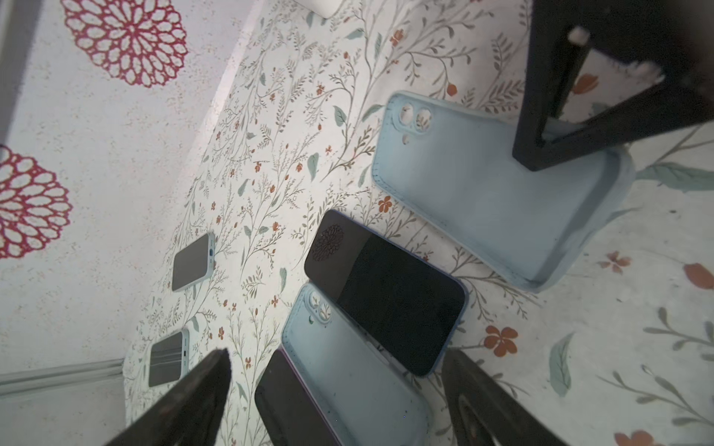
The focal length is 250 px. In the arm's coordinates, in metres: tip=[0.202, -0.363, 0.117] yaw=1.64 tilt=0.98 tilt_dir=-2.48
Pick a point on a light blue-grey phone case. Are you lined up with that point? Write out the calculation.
Light blue-grey phone case: at (375, 411)
Going straight down, the gripper lands at: (433, 335)
Error right in the image ≈ -0.053 m
Error up in the image ≈ -0.054 m
Image right, in the arm's axes = (cos(yaw), sin(yaw)) = (cos(1.64), sin(1.64)) = (-0.069, 0.998)
Image up, in the arm's axes = (-sin(yaw), cos(yaw)) = (-0.998, -0.069)
Move = error right * image right + error up * image up = -0.053 * (-0.069, 0.998) + (-0.054) * (-0.998, -0.069) = (0.058, -0.049) m
Goal = tip + move = (0.202, -0.363) + (0.058, -0.049) = (0.260, -0.412) m
Distance to move = sqrt(0.058^2 + (-0.049)^2) = 0.076 m
Lined up (within 0.02 m)? 0.076 >= 0.02, so no
